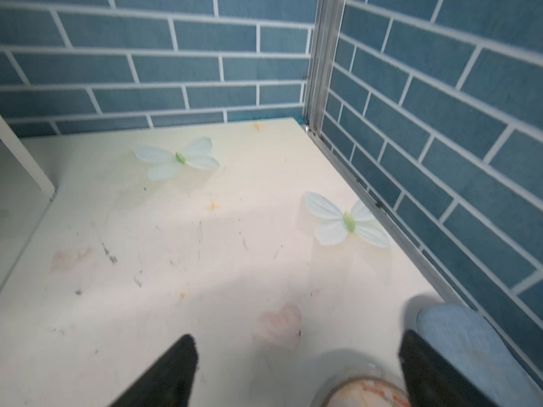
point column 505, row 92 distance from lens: 19.0 cm
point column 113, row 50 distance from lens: 33.2 cm
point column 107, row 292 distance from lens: 20.2 cm
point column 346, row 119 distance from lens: 41.7 cm
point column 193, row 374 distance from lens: 9.5 cm
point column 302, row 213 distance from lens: 28.1 cm
